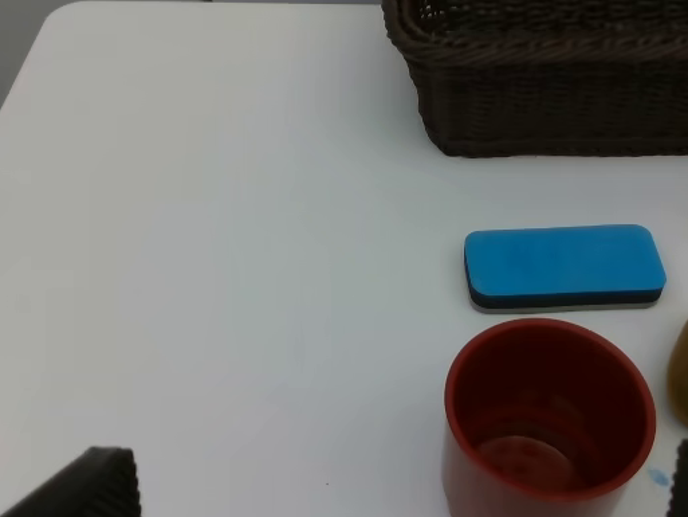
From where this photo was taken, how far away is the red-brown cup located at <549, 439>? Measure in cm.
40.7 cm

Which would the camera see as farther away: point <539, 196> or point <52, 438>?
point <539, 196>

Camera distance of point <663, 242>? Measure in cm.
51.3 cm

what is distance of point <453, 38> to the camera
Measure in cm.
48.2 cm

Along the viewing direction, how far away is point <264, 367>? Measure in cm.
45.4 cm

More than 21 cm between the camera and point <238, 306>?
yes

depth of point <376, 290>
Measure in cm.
48.7 cm

